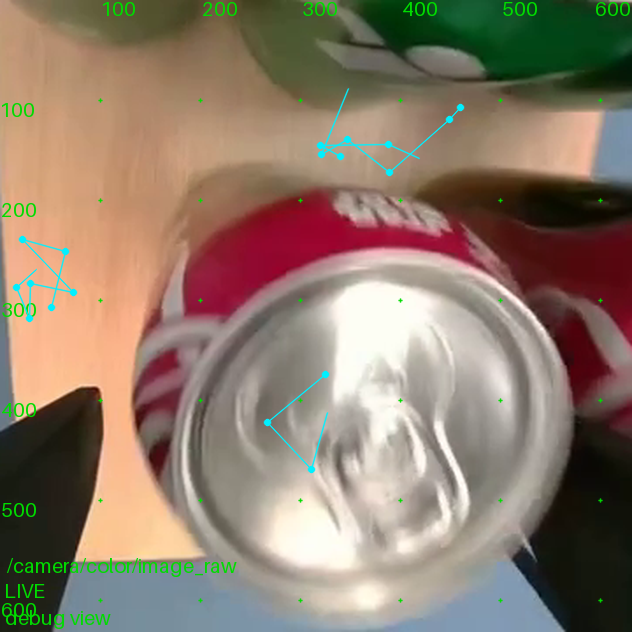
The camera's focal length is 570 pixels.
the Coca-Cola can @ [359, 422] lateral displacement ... right by 0.3 cm
